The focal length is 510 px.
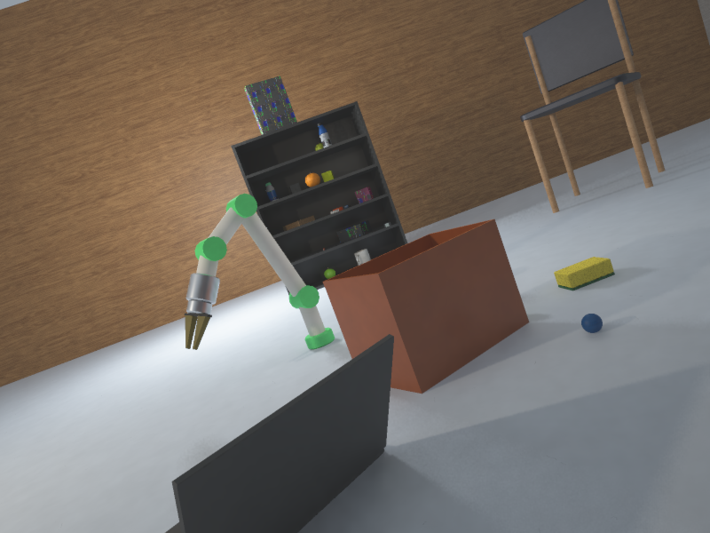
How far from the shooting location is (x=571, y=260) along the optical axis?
137.2cm

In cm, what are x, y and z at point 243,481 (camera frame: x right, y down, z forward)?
(-10.8, 21.0, 49.7)

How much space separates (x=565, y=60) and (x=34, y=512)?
8.600 feet

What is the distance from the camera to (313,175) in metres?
2.66

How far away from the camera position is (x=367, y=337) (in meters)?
0.95

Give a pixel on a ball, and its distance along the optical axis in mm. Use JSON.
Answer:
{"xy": [592, 322], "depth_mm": 843}

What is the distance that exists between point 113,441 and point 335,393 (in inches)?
37.45

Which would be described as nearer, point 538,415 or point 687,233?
point 538,415

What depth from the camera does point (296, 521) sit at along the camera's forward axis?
598mm

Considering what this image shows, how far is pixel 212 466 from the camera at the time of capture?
1.494 ft

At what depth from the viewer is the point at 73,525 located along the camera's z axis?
2.828 feet

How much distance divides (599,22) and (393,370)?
216.2 centimetres

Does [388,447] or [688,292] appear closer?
[388,447]

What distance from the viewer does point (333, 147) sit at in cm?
262.3

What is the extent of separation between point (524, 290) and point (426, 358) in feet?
1.61

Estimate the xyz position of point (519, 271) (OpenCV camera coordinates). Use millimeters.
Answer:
(474, 14, 1467)

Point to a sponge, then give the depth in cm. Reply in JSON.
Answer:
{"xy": [584, 273], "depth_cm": 111.4}

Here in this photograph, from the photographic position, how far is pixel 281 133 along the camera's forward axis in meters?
2.66

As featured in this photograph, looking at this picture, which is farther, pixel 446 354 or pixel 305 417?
pixel 446 354
